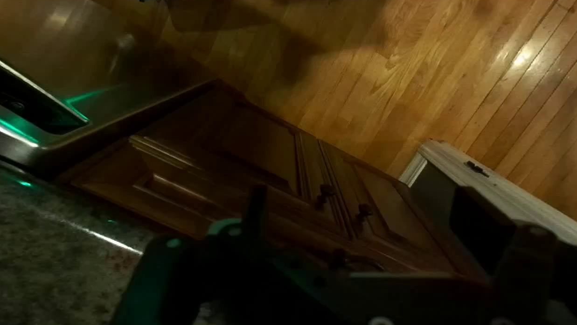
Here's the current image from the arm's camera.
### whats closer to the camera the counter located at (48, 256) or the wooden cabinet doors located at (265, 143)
the counter

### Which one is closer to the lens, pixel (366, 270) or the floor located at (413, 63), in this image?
pixel (366, 270)

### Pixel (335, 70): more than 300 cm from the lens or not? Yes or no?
no

